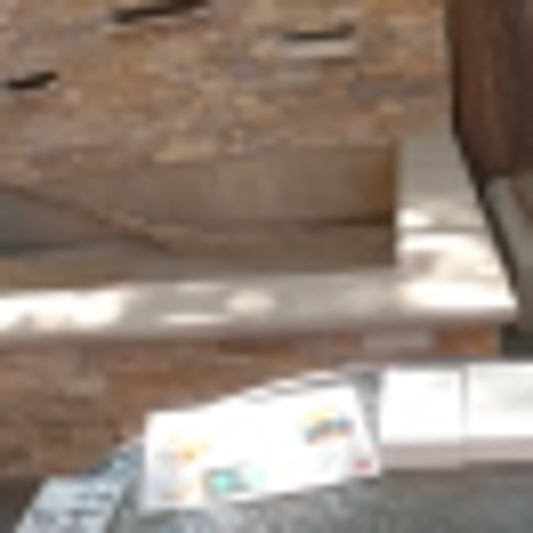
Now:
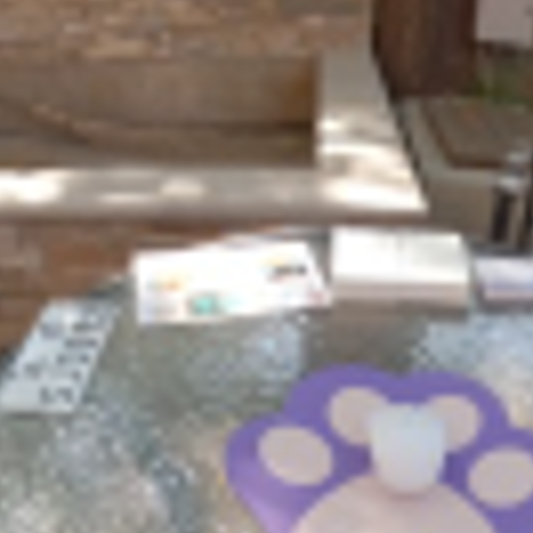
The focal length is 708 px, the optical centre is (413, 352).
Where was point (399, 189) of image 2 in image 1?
[486, 286]
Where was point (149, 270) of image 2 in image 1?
[161, 437]
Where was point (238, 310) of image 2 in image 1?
[265, 487]
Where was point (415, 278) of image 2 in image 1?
[484, 431]
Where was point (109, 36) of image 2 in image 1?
[179, 137]
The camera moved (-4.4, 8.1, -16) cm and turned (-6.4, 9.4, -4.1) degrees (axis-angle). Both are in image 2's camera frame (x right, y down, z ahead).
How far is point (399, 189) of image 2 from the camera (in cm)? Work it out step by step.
Same point in image 1: (486, 286)
Lens distortion: small
With the camera's turn undone = (486, 286) rotated by (6.4, -9.4, 4.1) degrees = (377, 207)
Disparity in x = 377 - 399 = -22 px
Pixels from centre = 377 - 413 = -36 px
Depth = (focal length * move right - pixels from centre * move ahead) / disparity = (708 * (-4.4) - (-36) * (-16)) / (-22) = (-3115.2 - 576) / (-22) = -3691.2 / (-22) = 167.8 cm
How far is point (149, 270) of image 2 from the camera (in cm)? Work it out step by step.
Same point in image 1: (161, 437)
Lens distortion: too large to triangulate
Depth ~ 77.9 cm
